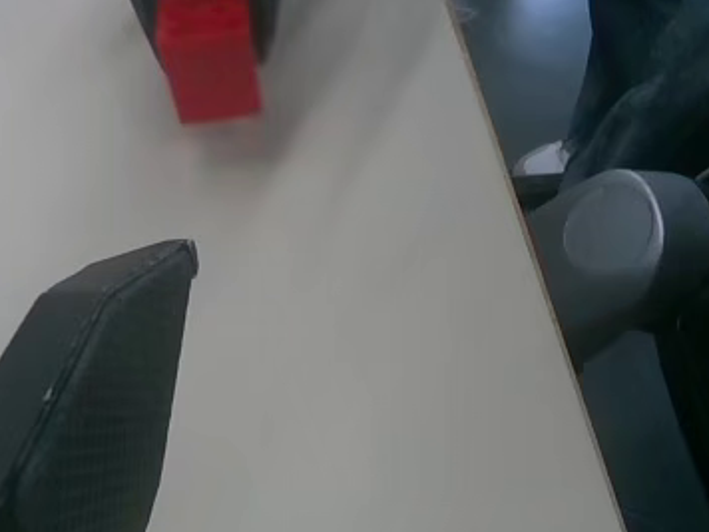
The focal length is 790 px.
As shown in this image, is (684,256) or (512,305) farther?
(684,256)

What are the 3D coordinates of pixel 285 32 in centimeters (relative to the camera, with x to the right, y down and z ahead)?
(-2.8, -9.5, 31.3)

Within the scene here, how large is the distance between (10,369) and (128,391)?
0.041 ft

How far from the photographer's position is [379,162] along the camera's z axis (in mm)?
283

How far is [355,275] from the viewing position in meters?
0.260

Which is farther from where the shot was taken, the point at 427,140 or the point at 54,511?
the point at 427,140

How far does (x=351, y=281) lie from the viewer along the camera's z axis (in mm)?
260

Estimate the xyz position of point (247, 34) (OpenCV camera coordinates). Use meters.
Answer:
(-0.036, -0.078, 0.261)

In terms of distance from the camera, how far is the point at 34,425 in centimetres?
6.3

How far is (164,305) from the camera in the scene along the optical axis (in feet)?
0.292

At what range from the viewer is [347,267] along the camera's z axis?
262 mm

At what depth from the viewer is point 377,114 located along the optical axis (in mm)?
294

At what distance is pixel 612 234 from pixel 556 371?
231mm

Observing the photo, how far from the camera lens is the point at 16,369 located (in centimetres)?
6.8

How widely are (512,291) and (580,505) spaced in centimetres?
6.9

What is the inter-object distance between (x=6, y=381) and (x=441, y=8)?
28.9 centimetres

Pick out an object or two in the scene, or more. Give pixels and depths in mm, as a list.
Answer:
- red cube (206, 50): 261 mm

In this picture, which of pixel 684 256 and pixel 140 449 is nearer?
pixel 140 449
